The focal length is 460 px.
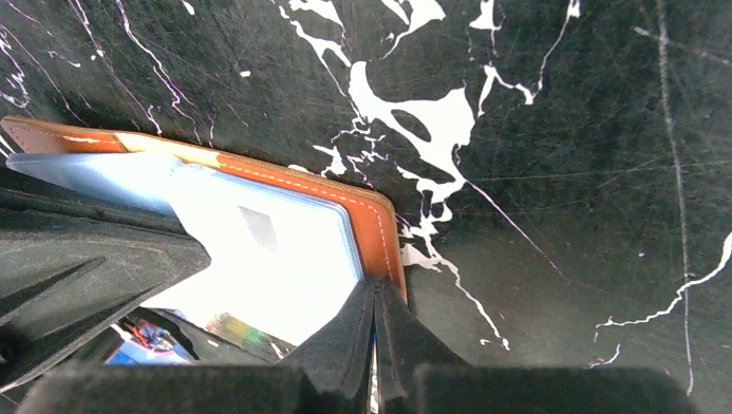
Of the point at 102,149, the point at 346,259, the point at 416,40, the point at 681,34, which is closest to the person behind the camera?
the point at 681,34

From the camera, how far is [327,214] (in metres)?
0.125

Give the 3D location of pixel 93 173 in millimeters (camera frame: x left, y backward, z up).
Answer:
(97, -165, 12)

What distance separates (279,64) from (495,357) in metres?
0.118

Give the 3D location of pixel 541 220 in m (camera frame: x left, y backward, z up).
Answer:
(-0.038, -0.099, -0.003)

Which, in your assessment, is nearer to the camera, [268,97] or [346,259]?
[268,97]

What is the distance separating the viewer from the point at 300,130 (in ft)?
0.383

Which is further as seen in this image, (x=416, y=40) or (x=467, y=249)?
(x=467, y=249)

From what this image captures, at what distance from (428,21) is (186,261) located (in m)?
0.134

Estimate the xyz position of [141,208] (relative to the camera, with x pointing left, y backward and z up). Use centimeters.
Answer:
(8.4, -17.3, -0.1)

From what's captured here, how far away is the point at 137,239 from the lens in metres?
0.161

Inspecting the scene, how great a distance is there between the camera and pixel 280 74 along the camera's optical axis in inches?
4.15

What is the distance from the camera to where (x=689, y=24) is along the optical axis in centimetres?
6.1

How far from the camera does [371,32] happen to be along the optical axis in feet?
0.282

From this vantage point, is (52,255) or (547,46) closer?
(547,46)

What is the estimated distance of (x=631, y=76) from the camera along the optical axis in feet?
0.226

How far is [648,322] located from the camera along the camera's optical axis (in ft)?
0.347

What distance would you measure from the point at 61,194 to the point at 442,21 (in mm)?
144

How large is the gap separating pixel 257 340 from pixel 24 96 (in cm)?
18.5

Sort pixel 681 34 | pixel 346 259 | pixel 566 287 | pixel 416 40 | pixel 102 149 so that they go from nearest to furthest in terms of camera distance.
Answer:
pixel 681 34, pixel 416 40, pixel 566 287, pixel 346 259, pixel 102 149

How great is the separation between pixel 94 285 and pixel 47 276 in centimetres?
1.5

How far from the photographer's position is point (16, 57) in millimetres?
162
